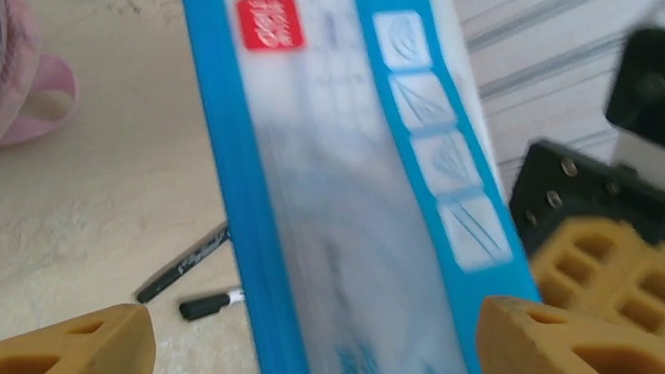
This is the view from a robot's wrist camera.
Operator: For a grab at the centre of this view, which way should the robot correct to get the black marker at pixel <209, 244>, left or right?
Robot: Left.
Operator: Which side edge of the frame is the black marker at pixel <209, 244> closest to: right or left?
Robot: Left.
